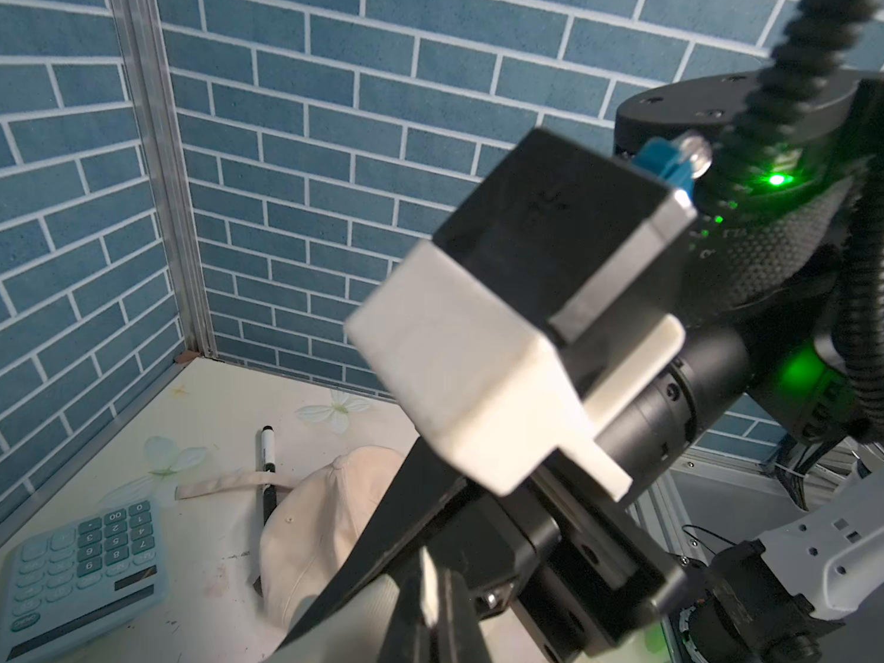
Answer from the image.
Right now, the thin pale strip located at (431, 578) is 1 cm from the gripper tips.
